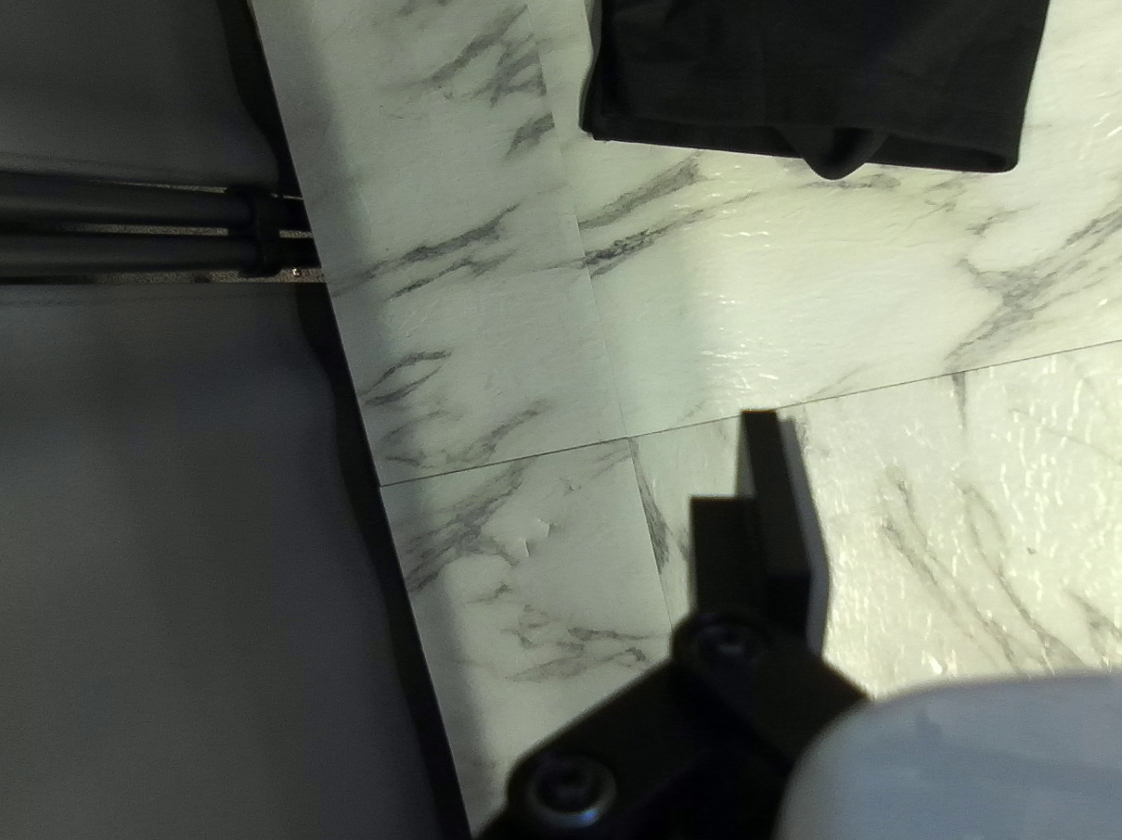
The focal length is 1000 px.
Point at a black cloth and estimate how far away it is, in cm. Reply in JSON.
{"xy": [831, 50], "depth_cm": 46.9}
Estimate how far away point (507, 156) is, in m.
0.541
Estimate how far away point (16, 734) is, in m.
0.379
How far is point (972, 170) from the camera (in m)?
0.486
